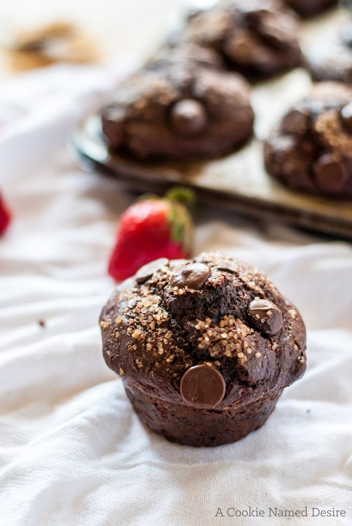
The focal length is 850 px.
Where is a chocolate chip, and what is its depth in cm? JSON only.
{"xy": [202, 387], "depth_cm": 27.3}
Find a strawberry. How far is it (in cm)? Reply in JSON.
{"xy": [152, 232], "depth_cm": 37.7}
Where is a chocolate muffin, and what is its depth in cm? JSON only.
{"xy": [202, 347], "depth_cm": 27.8}
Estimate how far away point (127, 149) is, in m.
0.44
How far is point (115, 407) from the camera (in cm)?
32.1
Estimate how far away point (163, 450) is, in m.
0.31
